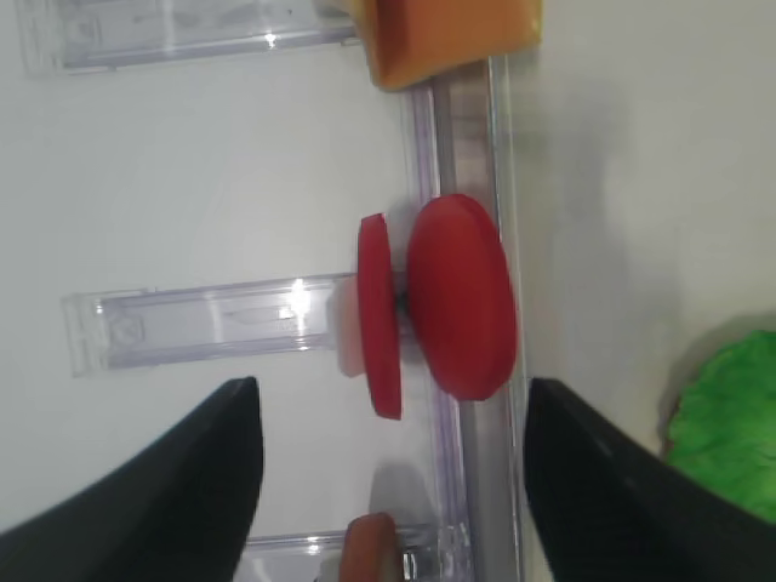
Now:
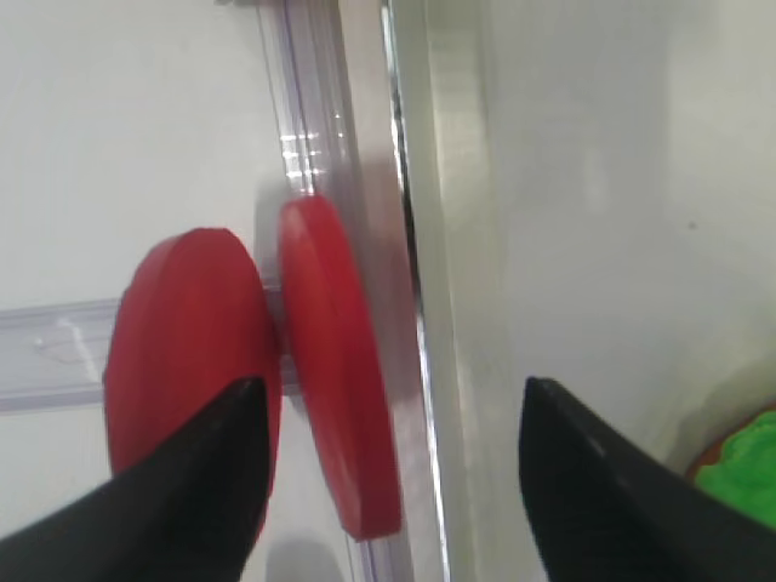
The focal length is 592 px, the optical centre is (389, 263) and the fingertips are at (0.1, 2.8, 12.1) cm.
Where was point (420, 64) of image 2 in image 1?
[505, 143]
